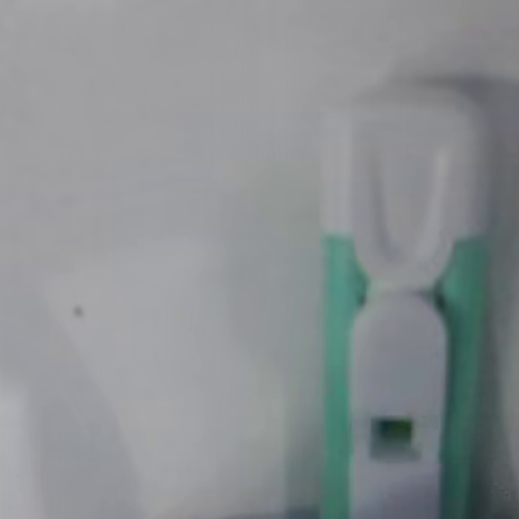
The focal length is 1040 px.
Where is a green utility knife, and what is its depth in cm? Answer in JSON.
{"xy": [407, 151], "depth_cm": 9.0}
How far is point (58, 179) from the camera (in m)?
0.104
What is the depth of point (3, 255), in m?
0.108
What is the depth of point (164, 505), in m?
0.117
